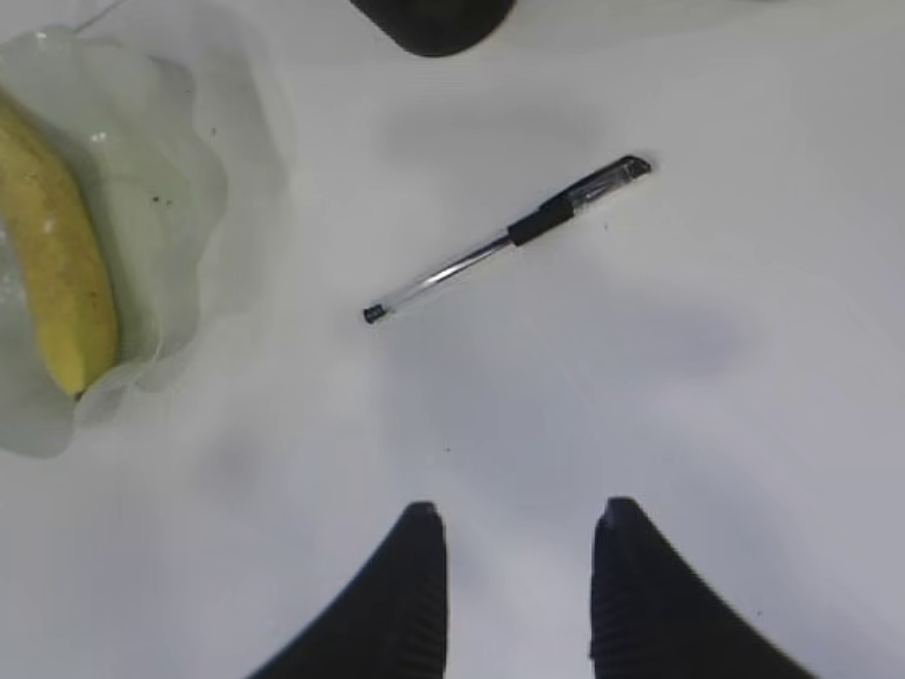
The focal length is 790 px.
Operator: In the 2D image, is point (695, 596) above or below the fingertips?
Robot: Below
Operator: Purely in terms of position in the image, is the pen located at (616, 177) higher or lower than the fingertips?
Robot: Higher
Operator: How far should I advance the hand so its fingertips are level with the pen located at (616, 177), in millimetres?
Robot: 239 mm
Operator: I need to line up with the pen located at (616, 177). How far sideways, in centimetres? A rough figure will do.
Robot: Right by 5 cm
